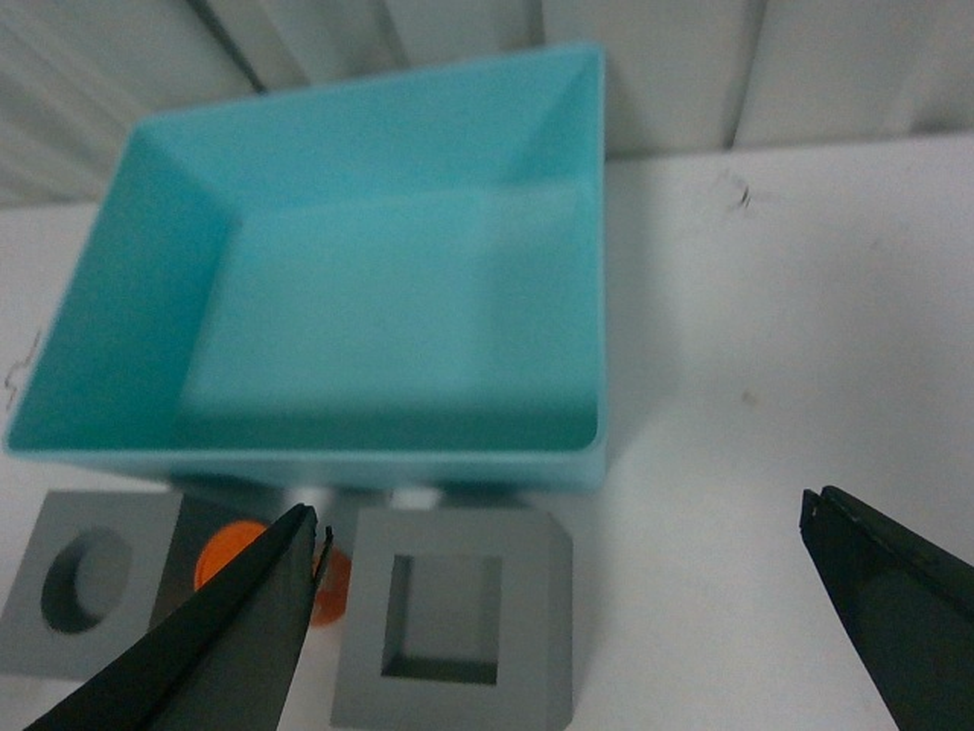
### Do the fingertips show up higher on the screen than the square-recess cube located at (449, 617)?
Yes.

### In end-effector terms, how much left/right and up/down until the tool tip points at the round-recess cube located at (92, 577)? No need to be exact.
22 centimetres left; 18 centimetres down.

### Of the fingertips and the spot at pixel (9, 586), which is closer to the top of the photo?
The fingertips.

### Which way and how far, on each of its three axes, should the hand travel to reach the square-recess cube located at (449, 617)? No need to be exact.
3 centimetres left; 16 centimetres down; 10 centimetres forward.

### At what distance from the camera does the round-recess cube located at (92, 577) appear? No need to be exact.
32 centimetres.

